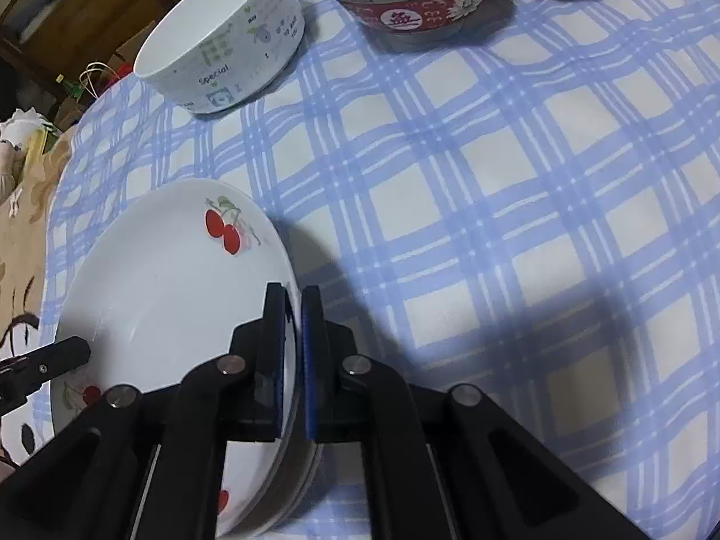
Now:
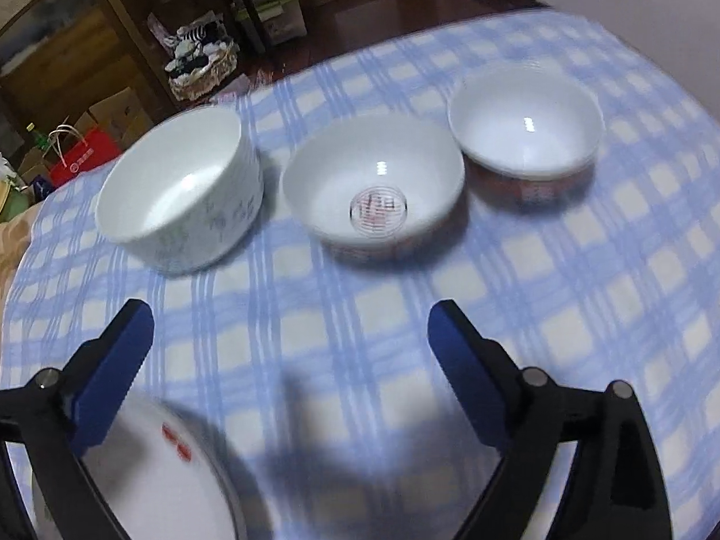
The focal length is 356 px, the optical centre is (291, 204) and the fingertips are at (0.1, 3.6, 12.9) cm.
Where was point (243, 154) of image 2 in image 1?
out of view
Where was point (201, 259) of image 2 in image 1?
[248, 84]
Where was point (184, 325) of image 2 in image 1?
[236, 152]
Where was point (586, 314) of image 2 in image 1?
[653, 72]
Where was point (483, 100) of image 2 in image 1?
out of view
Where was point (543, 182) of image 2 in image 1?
out of view
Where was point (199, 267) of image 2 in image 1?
[247, 98]
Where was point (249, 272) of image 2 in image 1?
[300, 85]
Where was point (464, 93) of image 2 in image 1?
out of view
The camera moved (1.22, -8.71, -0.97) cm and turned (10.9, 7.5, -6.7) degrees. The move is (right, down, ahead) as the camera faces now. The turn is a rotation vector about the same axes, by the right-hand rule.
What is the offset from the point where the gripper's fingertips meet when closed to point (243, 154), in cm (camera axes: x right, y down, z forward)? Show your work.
Match in image 1: out of view, so can't triangulate
Depth by eye ≈ 25.8 cm
Right of the camera = (x - centre x) * depth / focal length = (243 - 291) * 25.8 / 356 = -3.5 cm
Down from the camera = (y - centre y) * depth / focal length = (154 - 204) * 25.8 / 356 = -3.6 cm
From the fingertips = (right, down, depth) - fingertips = (-3.5, -3.6, 25.8) - (0.1, 3.6, 12.9) = (-3.6, -7.2, 12.9) cm
Would closing now pinch that exact spot? no
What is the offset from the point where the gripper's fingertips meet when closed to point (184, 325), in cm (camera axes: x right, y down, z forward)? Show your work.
Match in image 1: (236, 152)
Lens distortion: too large to triangulate
Depth by eye ≈ 24.6 cm
Right of the camera ≈ -7.9 cm
Down from the camera ≈ 9.0 cm
From the fingertips = (right, down, depth) - fingertips = (-7.9, 9.0, 24.6) - (0.1, 3.6, 12.9) = (-8.0, 5.4, 11.7) cm
Would closing now pinch that exact spot? no
